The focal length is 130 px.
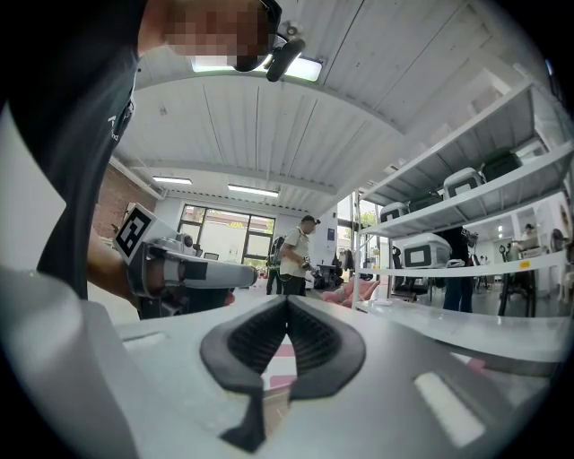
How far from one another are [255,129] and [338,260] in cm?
312.4

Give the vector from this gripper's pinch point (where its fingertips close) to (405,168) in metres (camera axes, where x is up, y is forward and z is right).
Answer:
(0.490, 0.654, 0.866)

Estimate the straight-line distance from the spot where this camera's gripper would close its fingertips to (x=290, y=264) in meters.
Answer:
1.490

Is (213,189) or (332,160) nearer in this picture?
(332,160)

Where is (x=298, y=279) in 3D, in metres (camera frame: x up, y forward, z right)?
(-0.615, 1.570, 0.113)

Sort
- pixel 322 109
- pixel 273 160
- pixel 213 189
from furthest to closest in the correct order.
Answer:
pixel 213 189
pixel 273 160
pixel 322 109

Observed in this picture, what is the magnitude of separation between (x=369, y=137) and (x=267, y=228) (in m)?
2.708

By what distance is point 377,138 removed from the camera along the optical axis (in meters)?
1.277

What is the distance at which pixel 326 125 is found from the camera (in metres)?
1.288

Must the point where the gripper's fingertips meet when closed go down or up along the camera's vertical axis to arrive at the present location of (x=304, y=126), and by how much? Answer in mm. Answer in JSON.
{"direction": "up", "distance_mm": 1250}

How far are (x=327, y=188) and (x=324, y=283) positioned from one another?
7.097 feet

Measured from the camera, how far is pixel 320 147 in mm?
1624

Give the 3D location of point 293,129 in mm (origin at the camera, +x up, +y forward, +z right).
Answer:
(1195, 1417, 59)

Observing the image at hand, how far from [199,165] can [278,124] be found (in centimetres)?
165.7

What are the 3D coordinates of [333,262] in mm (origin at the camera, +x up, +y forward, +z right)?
(-825, 3148, 1079)

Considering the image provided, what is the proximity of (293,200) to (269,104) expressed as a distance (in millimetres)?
2043

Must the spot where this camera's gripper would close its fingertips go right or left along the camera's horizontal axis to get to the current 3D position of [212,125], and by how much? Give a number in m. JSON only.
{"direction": "left", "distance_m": 1.000}

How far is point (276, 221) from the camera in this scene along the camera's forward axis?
131.07 inches

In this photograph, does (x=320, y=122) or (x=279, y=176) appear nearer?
(x=320, y=122)

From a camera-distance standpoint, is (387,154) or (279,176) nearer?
(387,154)

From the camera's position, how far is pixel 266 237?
3.234m

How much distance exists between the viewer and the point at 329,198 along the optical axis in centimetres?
257.8

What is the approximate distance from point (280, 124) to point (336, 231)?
8.746 feet

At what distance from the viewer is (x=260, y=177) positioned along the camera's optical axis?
223.7 cm

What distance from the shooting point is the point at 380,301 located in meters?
0.998

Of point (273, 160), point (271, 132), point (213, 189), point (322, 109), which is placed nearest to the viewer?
point (322, 109)

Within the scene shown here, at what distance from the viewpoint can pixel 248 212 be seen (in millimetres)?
3241
